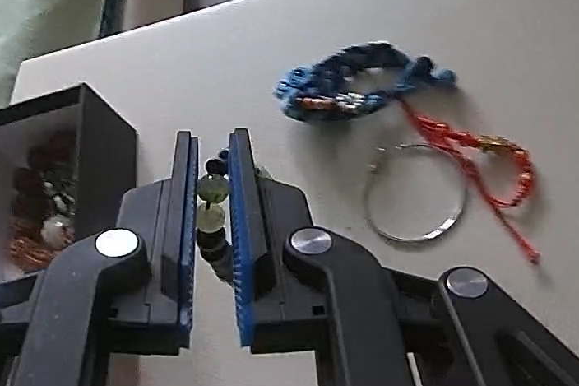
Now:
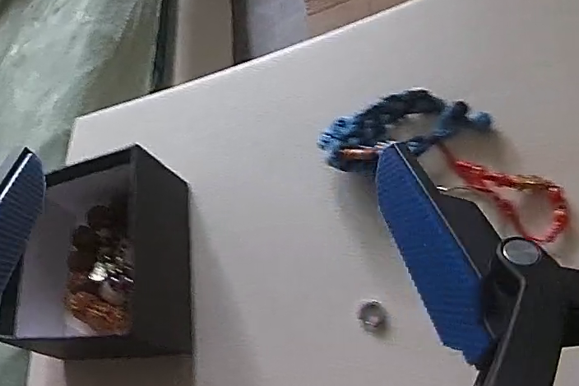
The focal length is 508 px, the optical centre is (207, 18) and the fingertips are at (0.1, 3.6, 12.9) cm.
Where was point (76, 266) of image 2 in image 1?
[17, 210]
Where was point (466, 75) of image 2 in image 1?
[431, 32]
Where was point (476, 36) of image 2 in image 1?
out of view
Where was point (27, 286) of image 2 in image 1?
out of view
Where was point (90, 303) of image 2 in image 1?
[29, 248]
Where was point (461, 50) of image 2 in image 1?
[427, 7]
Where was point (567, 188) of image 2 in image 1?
[532, 153]
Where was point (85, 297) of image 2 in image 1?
[24, 242]
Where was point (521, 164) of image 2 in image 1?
[485, 125]
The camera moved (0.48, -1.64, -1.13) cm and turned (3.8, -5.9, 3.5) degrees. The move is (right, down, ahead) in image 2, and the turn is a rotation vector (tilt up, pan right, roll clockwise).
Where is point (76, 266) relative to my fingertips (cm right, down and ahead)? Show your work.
Same point in image 1: (17, 210)
Lens distortion: too large to triangulate
Depth by eye ≈ 29.4 cm
Right of the camera ≈ -8.5 cm
Down from the camera ≈ 16.1 cm
Offset = (right, down, depth) − fingertips = (-8.5, 16.1, 29.4) − (0.1, 3.6, 12.9) = (-8.6, 12.5, 16.5) cm
Would the fingertips close on that exact spot? no
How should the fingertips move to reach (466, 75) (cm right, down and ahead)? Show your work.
Same point in image 1: (431, 32)
Lens distortion: too large to triangulate
Depth by eye ≈ 26.7 cm
Right of the camera ≈ 15.1 cm
Down from the camera ≈ 3.3 cm
Offset = (right, down, depth) − fingertips = (15.1, 3.3, 26.7) − (0.1, 3.6, 12.9) = (15.0, -0.3, 13.8) cm
Would the fingertips close on that exact spot? no
